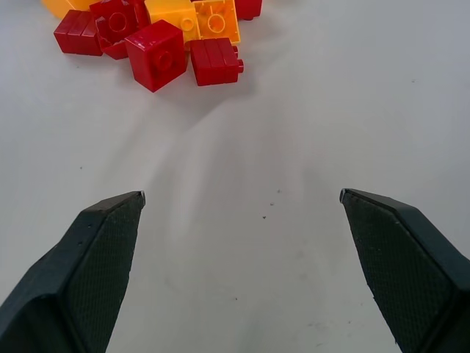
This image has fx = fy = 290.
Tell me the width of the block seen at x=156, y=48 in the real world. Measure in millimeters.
36 millimeters

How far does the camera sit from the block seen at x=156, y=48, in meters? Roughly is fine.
0.17 meters

